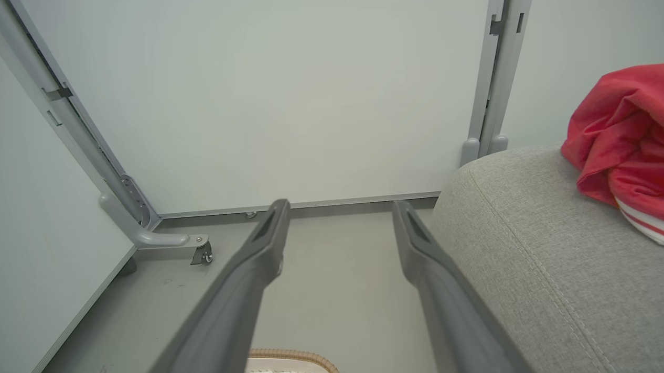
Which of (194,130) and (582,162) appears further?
(194,130)

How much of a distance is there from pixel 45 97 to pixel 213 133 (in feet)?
1.136

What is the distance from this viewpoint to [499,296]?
10.06 inches

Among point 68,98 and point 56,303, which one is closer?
point 56,303

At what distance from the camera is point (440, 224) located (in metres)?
0.405

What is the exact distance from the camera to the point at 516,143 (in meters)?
0.639

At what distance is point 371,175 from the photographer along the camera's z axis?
2.340ft

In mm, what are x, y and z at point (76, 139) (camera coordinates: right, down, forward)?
(-598, -111, 575)

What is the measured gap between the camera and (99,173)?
0.632m

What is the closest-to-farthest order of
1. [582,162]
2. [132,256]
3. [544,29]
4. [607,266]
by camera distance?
1. [607,266]
2. [582,162]
3. [544,29]
4. [132,256]

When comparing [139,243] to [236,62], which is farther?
[139,243]

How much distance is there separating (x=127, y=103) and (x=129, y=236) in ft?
1.156

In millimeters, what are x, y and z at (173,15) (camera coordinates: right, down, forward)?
(-322, -348, 507)

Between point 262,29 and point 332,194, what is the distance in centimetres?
44.2

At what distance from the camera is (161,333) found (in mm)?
579

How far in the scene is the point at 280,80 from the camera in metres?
0.580

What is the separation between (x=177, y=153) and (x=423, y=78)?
0.654m

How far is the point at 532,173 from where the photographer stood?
31.4cm

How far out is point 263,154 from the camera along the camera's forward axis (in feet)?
2.266

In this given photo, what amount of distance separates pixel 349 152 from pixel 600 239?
1.684 feet

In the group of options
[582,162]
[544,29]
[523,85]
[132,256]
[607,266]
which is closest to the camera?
[607,266]

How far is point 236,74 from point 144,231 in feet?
1.664

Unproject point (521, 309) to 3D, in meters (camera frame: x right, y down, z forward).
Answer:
(0.174, 0.113, 0.230)
